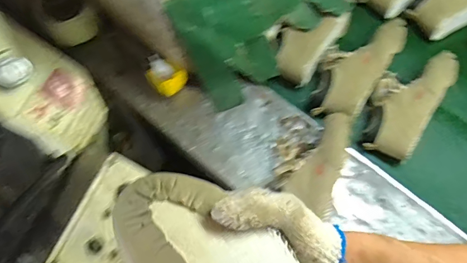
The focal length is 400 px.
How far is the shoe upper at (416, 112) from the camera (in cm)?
92.8
